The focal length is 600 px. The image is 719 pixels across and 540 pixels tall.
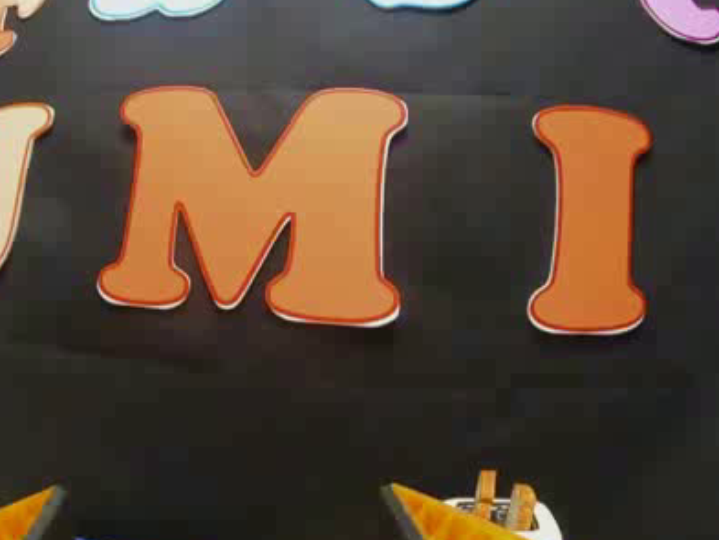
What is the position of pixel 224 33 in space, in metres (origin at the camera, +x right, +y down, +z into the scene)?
(-0.179, -0.381, 0.751)

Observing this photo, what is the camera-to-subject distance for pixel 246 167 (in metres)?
0.69

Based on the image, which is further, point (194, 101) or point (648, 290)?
point (194, 101)

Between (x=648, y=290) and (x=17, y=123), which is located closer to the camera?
(x=648, y=290)

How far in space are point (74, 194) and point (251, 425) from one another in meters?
0.41

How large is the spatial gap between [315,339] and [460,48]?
461 mm

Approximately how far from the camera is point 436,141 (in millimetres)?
675

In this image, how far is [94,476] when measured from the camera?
25.03 inches

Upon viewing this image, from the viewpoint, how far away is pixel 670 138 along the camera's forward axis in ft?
2.20

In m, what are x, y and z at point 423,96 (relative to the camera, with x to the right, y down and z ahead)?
(0.086, -0.238, 0.690)

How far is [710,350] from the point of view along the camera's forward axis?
2.003ft

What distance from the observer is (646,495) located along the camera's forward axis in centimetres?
60.8

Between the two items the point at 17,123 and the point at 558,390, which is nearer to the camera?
the point at 558,390

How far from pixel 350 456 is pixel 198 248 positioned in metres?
0.33

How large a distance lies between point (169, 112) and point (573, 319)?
0.58 metres

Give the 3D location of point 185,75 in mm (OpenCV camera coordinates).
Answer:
(-228, -301, 730)

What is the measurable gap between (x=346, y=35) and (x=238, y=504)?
696 mm

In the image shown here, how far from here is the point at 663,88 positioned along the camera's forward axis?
0.69 metres

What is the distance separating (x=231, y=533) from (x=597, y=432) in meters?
0.46

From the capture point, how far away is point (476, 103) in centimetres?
68.3

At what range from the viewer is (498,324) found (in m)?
0.65
